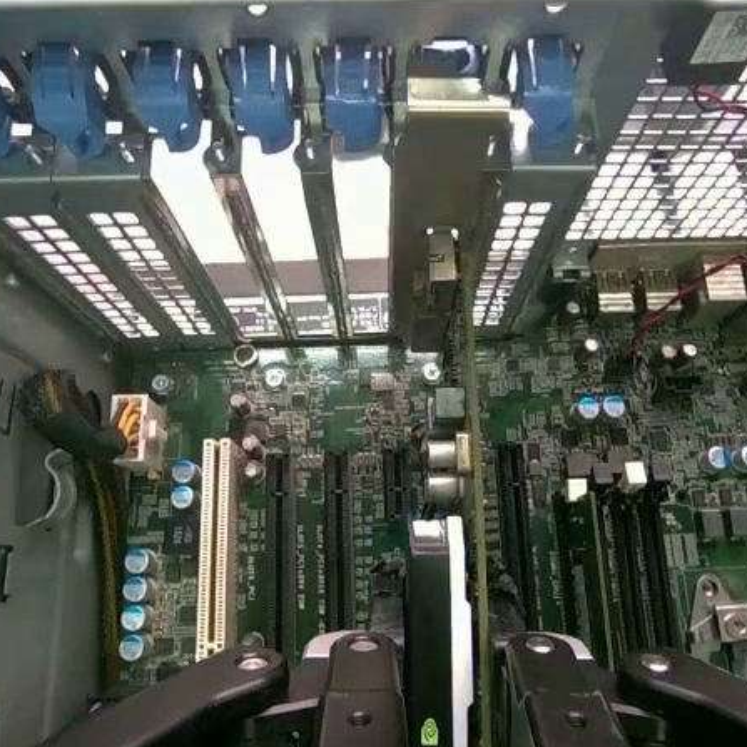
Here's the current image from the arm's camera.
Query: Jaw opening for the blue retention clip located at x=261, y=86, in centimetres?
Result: 1.2cm.
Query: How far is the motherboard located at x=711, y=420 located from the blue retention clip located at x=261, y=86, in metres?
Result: 0.197m.
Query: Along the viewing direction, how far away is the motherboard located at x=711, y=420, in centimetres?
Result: 24.6cm.
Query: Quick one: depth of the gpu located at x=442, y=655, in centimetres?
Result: 11.3cm.
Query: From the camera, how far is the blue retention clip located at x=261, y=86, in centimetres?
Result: 13.4cm.
